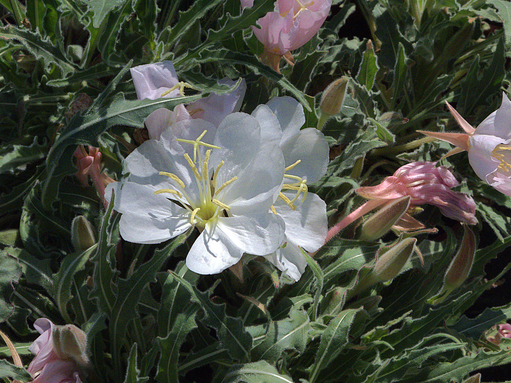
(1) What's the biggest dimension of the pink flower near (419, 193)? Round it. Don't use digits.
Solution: three inches
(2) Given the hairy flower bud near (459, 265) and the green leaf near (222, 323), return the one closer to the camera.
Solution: the green leaf
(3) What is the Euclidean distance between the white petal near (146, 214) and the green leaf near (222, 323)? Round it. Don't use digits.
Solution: two inches
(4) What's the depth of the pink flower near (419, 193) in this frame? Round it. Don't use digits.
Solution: thirteen inches
